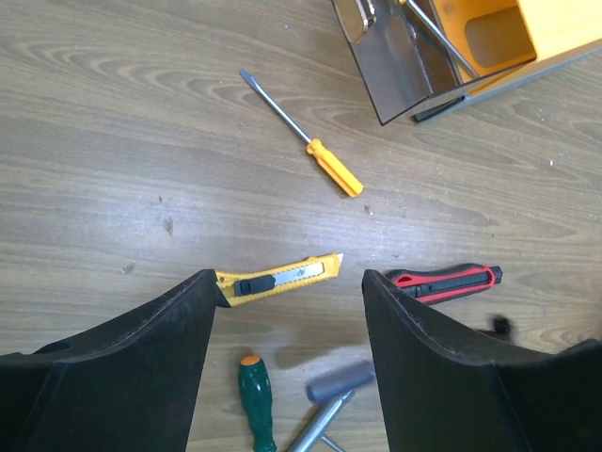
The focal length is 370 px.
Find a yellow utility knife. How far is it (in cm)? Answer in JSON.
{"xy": [241, 287], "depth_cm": 31.9}
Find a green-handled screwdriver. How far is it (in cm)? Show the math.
Location: (254, 380)
Endpoints: (242, 406), (271, 402)
Size in the image = √((271 − 242)² + (406 − 402)²) = 29 px
Actual size ≈ 2.5 cm
Distance from the camera = focal length × actual size ÷ size in the image = 370 × 2.5 ÷ 29 = 31.9 cm
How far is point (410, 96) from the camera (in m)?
0.256
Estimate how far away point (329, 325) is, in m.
0.358
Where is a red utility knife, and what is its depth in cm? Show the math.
Location: (431, 287)
Endpoints: (443, 270), (445, 299)
Size in the image = √((445 − 443)² + (299 − 270)²) = 29 px
Actual size ≈ 3.0 cm
Distance from the camera = focal length × actual size ÷ size in the image = 370 × 3.0 ÷ 29 = 38.3 cm
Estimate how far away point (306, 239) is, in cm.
35.6
